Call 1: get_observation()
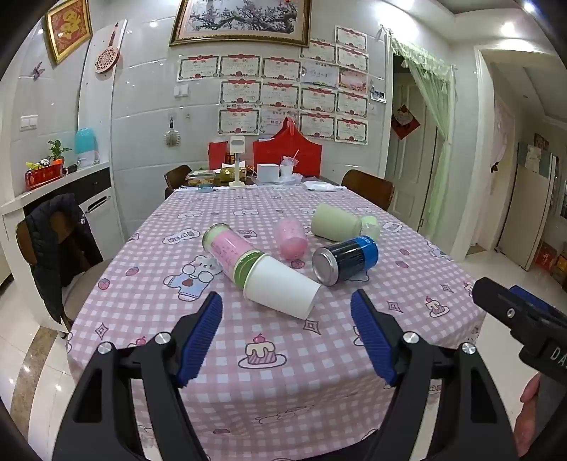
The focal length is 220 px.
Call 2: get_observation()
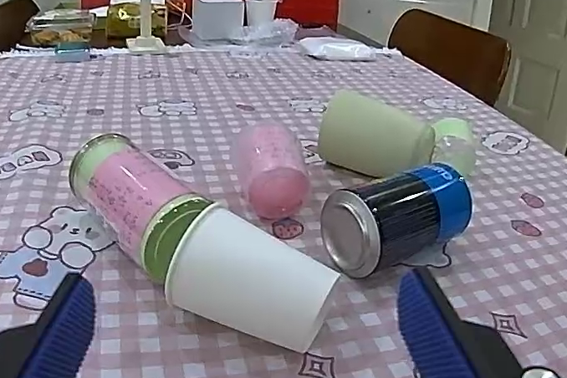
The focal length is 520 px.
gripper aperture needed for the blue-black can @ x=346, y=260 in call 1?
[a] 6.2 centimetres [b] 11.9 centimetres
a
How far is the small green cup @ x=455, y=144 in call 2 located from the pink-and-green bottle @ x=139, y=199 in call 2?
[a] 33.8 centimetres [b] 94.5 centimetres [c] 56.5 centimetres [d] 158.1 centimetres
a
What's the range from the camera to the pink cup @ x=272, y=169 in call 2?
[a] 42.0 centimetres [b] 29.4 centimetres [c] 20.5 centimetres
a
